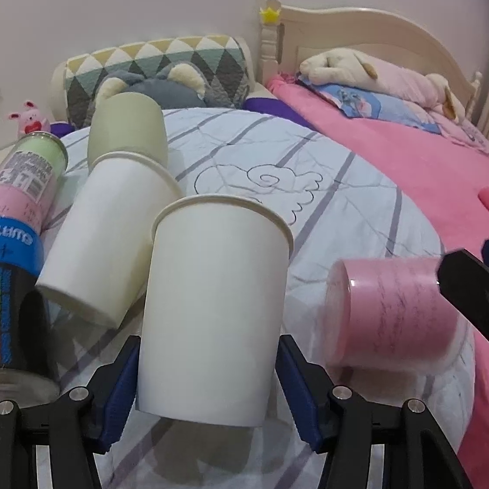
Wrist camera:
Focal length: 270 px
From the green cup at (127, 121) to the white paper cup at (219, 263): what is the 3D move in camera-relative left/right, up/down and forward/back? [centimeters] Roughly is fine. 7 cm to the right; 12 cm down; 10 cm back
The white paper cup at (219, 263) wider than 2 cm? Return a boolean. True
